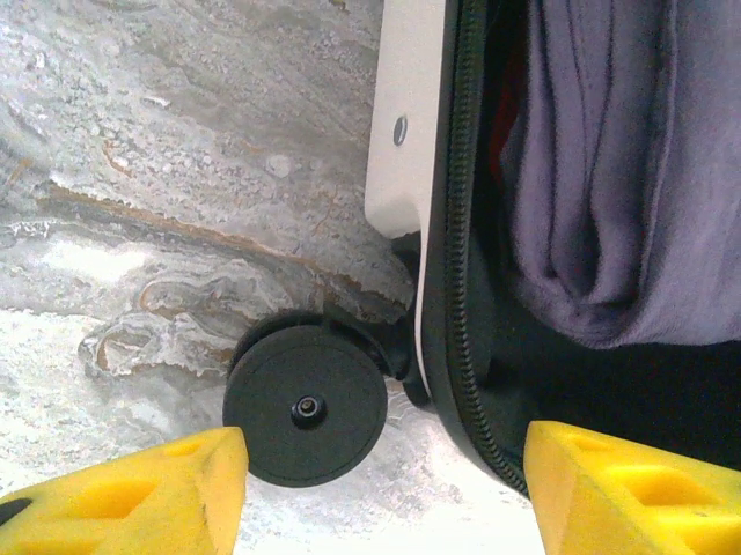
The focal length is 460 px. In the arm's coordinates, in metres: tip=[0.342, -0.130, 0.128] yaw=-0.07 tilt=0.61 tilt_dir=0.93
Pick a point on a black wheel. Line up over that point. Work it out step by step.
Black wheel: at (307, 399)
Spot straight below the gripper: (314, 390)
Offset right in the picture ~ -0.002 m
Offset up in the picture ~ -0.004 m
Picture right, in the arm's axes = (cos(yaw), sin(yaw)) = (cos(-0.07), sin(-0.07)) = (0.998, -0.070)
Picture up, in the arm's axes = (-sin(yaw), cos(yaw)) = (0.070, 0.998)
Move = offset right * picture right + offset up * picture up = -0.002 * (0.998, -0.070) + (-0.004) * (0.070, 0.998) = (-0.002, -0.004) m
Goal = tip + move = (0.342, -0.130) + (-0.002, -0.004) = (0.340, -0.134) m
Length of the move = sqrt((-0.002)**2 + (-0.004)**2) = 0.004 m
Already lined up (within 0.02 m)? 0.004 < 0.02, so yes
